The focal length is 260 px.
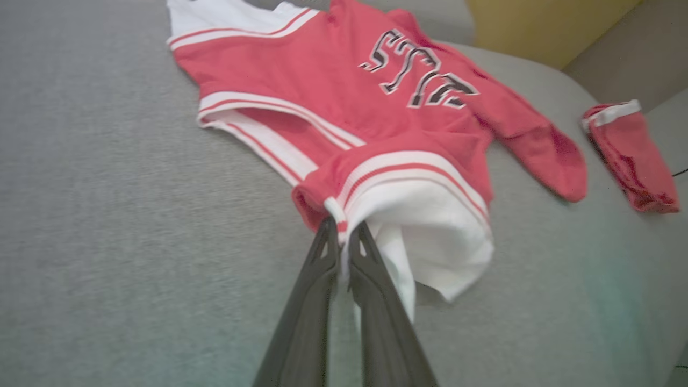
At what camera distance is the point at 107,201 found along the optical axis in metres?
0.12

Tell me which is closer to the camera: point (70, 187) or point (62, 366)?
point (62, 366)

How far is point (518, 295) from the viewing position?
0.605ft

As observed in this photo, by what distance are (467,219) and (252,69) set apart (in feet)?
0.56

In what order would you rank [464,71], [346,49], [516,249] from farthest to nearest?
[464,71], [346,49], [516,249]

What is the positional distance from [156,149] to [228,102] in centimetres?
4.9

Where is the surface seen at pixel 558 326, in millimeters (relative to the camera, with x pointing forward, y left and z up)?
(189, -159, -91)

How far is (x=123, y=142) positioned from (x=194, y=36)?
3.89 inches

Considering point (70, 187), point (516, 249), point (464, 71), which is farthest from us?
point (464, 71)

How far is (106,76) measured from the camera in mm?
158

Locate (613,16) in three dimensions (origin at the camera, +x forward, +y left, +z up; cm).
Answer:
(54.6, -60.6, 42.6)

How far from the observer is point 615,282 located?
0.24 metres

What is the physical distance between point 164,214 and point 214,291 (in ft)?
0.15

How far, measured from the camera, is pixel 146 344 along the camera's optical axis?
10.6cm

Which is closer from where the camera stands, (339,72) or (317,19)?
(339,72)

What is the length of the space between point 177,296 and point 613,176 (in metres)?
0.48

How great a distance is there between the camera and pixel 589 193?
0.921 feet

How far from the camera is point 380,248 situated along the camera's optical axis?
0.348ft

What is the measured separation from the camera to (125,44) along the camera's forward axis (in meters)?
0.17

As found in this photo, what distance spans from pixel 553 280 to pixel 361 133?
19.1 centimetres

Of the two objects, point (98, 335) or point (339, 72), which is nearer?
point (98, 335)

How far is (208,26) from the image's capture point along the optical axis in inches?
8.19

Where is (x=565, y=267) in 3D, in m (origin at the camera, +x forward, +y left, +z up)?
(0.215, -0.186, -0.052)
